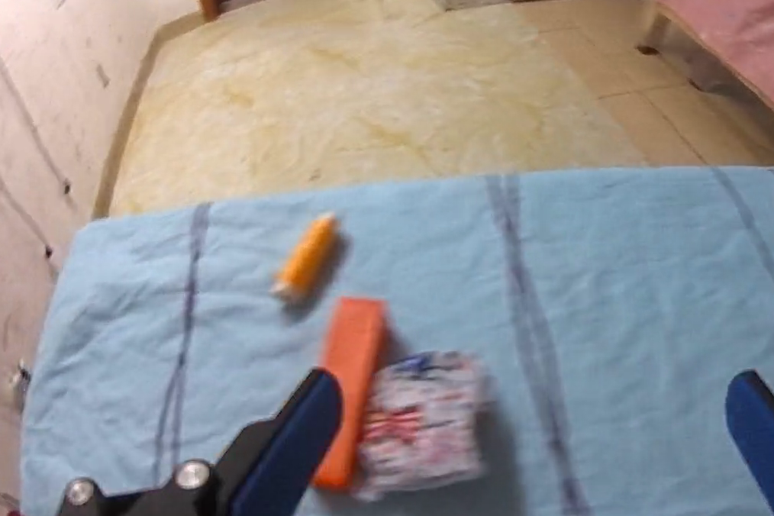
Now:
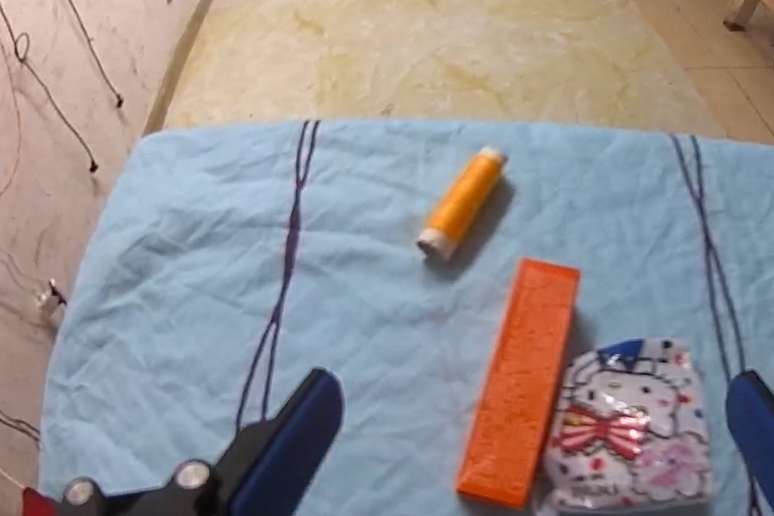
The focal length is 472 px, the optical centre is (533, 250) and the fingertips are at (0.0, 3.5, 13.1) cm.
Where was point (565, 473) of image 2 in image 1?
[368, 459]
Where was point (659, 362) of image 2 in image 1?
[446, 369]
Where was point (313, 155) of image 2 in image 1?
[206, 232]
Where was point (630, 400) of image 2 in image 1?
[412, 399]
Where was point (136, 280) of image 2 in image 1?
[83, 342]
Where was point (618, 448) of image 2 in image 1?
[402, 436]
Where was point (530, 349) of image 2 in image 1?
[343, 365]
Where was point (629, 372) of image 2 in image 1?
[417, 378]
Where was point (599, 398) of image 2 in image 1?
[391, 399]
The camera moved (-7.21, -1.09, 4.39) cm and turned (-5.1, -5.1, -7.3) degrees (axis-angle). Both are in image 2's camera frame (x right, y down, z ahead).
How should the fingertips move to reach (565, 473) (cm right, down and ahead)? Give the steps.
Match in image 1: (368, 459)
Lens distortion: too large to triangulate
Depth by eye ≈ 14.5 cm
Right of the camera ≈ 1.1 cm
Down from the camera ≈ 7.5 cm
From the fingertips = (right, down, depth) - fingertips = (1.1, 7.5, 14.5) - (0.0, 3.5, 13.1) = (1.1, 4.0, 1.4) cm
Between the fingers? no
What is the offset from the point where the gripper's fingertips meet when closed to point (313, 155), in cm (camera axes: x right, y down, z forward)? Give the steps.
Match in image 1: (206, 232)
Lens distortion: too large to triangulate
Depth by eye ≈ 22.6 cm
Right of the camera ≈ -11.6 cm
Down from the camera ≈ -5.0 cm
From the fingertips = (right, down, depth) - fingertips = (-11.6, -5.0, 22.6) - (0.0, 3.5, 13.1) = (-11.6, -8.5, 9.5) cm
Between the fingers? no
